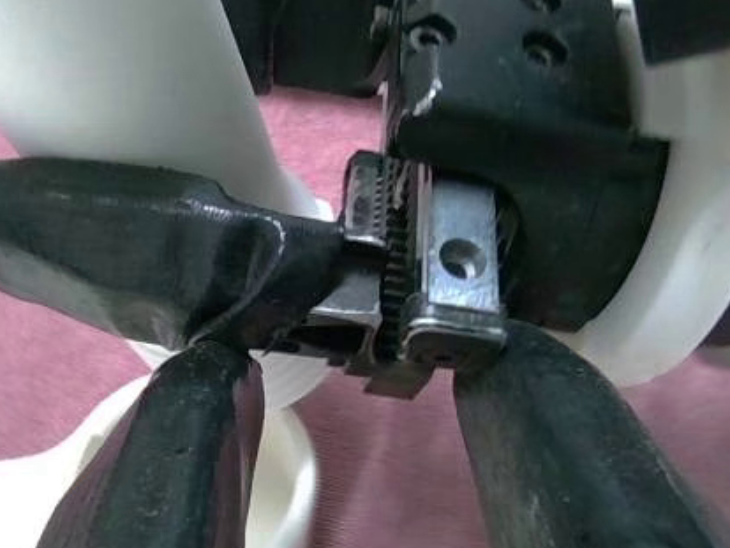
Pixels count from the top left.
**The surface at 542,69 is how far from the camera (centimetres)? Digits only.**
9.9

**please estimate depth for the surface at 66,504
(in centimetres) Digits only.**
6.4

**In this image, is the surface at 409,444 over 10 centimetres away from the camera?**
Yes

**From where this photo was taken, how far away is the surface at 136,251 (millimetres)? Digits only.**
86

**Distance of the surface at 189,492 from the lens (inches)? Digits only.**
2.4

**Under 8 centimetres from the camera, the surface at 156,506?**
Yes

